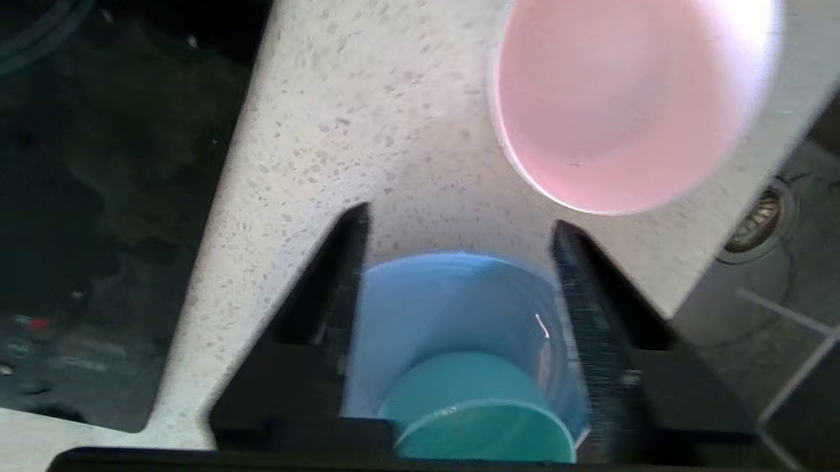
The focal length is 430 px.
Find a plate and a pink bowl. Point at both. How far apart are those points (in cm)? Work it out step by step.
Plate: at (447, 302), depth ≈ 25.4 cm
Pink bowl: at (623, 104), depth ≈ 23.3 cm
Offset across the image ≈ 14.7 cm
Depth offset = 25.4 − 23.3 = 2.1 cm
Straight-line distance = √(offset across the image² + depth offset²) = √(14.7² + 2.1²) = 14.8 cm
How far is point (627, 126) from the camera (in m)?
0.234
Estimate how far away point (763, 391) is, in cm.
63.7
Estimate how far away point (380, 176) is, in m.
0.229
